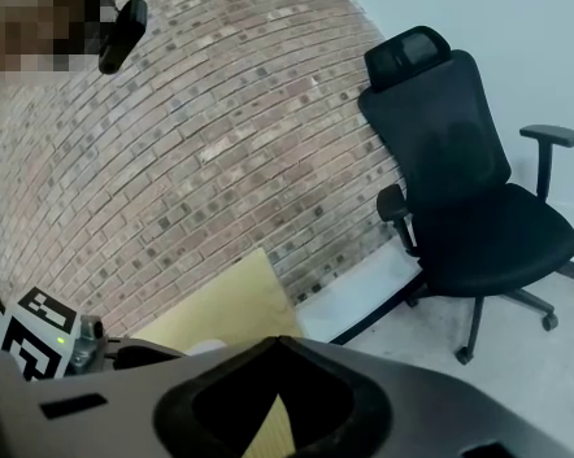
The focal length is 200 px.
The image puts the point at (357, 160) at a depth of 804mm.
From the viewpoint of this photo, the point at (436, 249) is 551mm away.
As for the point at (222, 72) and the point at (279, 334), the farther away is the point at (222, 72).
The point at (435, 254) is at a depth of 540mm.
The point at (352, 257) sits 888mm from the camera.
